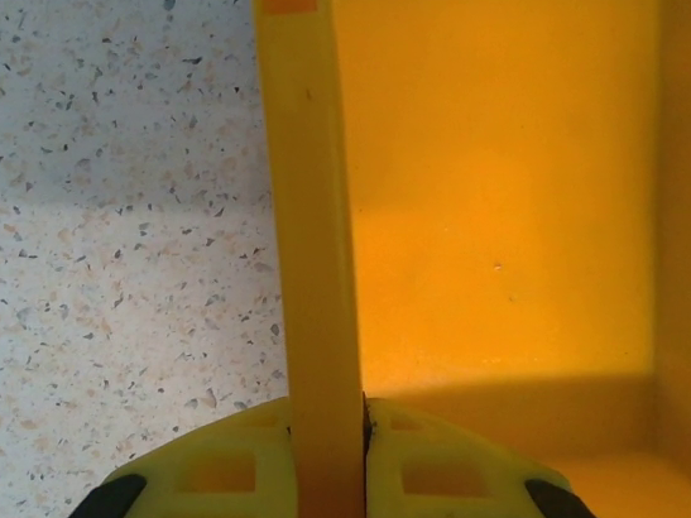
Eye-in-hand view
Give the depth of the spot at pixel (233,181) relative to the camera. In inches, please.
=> Looks like 5.4 in.
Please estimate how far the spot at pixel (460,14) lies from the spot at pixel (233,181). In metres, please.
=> Somewhere around 0.078 m.
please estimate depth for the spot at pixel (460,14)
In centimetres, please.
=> Roughly 13.4 cm from the viewpoint.
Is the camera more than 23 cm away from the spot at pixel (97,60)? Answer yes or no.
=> No
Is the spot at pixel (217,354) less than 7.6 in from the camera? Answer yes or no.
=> Yes
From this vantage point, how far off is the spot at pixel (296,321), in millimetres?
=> It's 63 mm away.
